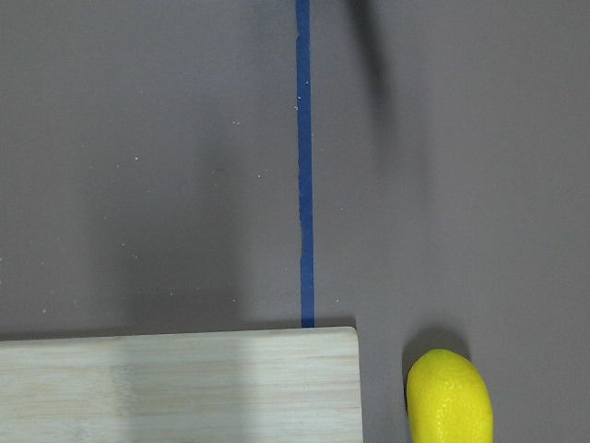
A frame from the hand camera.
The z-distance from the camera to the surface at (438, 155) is 311 millimeters.
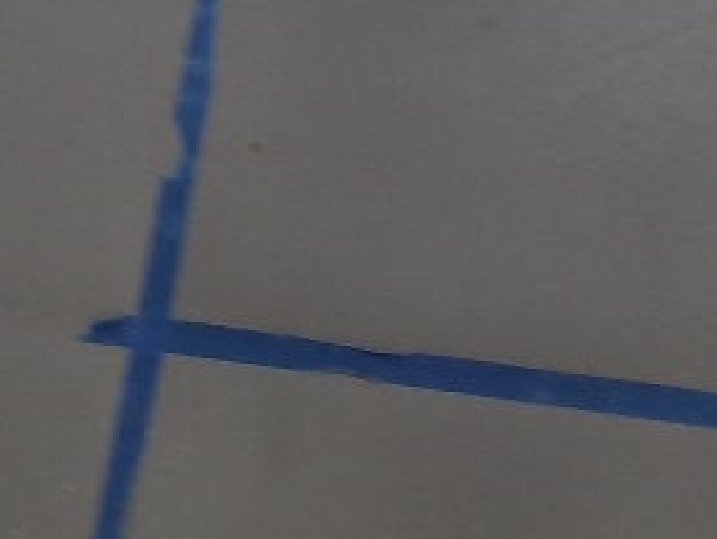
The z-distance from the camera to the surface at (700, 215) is 326 millimeters.
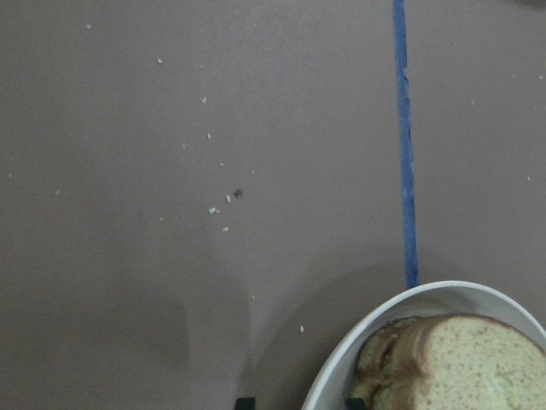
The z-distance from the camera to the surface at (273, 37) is 220 millimeters.
